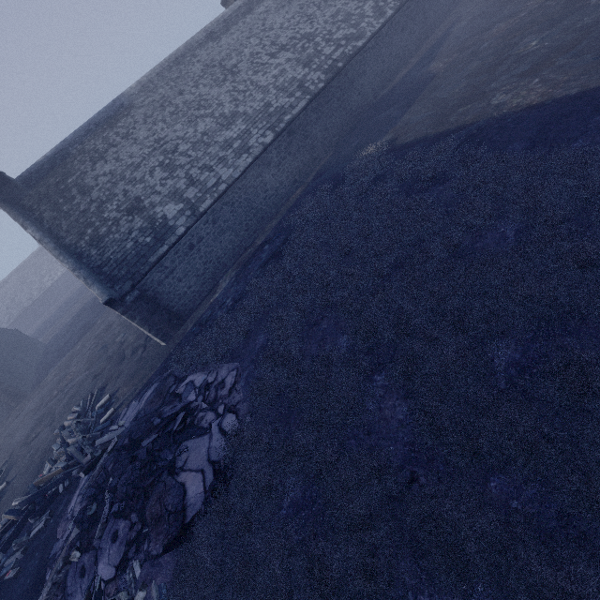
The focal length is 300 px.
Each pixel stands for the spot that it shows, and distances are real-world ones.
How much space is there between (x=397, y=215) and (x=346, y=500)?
25.0 feet

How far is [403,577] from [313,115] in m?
19.3

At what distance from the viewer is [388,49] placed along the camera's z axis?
63.7ft

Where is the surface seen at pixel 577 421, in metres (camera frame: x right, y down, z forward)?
(3.73, 1.63, 4.02)

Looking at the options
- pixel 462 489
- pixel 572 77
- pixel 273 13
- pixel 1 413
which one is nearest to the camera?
pixel 462 489

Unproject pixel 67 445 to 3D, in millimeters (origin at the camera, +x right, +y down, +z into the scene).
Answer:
(-9324, 5858, 12055)

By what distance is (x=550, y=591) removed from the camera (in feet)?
10.7

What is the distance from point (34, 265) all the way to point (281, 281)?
74.6 m

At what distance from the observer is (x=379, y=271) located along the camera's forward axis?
8.32 m

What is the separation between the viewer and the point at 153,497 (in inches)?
298

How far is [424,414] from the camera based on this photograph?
5.32m

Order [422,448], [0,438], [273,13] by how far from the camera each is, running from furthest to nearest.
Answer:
[0,438]
[273,13]
[422,448]

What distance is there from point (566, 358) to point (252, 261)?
12.2m

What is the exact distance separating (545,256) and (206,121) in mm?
16828

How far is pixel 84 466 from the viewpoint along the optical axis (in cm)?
1105

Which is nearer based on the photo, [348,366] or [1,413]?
[348,366]

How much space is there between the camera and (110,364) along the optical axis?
17.3 meters

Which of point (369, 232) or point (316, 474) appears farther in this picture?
point (369, 232)

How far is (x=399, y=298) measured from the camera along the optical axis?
23.1ft

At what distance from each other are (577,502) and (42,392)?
96.8 feet

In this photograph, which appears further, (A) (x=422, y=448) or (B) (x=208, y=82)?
(B) (x=208, y=82)

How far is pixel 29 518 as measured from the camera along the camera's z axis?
10.5 m

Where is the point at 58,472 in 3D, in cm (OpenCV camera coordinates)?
(-935, 667, 1162)
